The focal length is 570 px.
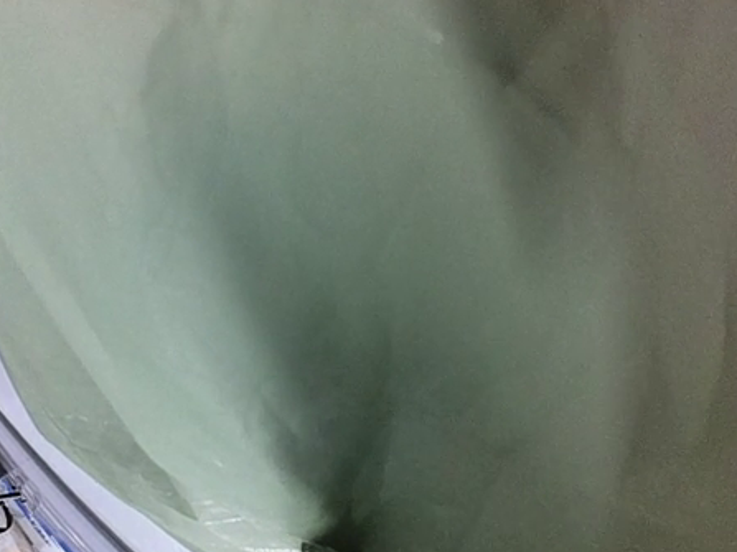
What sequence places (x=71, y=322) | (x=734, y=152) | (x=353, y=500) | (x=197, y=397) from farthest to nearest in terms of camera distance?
(x=71, y=322) > (x=197, y=397) > (x=353, y=500) > (x=734, y=152)

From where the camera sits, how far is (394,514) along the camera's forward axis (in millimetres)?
84

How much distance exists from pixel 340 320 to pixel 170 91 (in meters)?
0.044

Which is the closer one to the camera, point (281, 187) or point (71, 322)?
point (281, 187)

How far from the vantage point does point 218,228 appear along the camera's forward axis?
8.7cm

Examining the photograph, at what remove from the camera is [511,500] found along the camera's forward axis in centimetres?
7.2

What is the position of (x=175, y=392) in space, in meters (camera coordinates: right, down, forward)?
(-0.041, 0.025, 0.115)

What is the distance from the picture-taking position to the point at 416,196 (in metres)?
0.065

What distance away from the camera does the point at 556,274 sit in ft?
0.194

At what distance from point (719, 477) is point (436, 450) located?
0.038m

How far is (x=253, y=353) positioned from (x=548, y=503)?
52mm

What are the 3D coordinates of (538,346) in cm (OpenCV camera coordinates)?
(2.0, 0.8, 6.3)

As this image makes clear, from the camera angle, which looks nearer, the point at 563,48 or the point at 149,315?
the point at 563,48

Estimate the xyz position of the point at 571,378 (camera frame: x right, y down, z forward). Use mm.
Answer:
(24, 12, 62)

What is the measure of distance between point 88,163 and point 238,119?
0.049 m

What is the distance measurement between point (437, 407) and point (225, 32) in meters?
0.058

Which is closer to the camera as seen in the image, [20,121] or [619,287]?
[619,287]

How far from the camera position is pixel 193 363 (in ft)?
0.342

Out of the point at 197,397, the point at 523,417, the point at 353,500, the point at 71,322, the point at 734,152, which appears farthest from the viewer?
the point at 71,322

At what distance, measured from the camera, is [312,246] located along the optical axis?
0.252 ft

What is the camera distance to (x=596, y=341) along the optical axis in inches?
2.33

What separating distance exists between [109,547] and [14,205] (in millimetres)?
172

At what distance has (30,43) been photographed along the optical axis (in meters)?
0.103
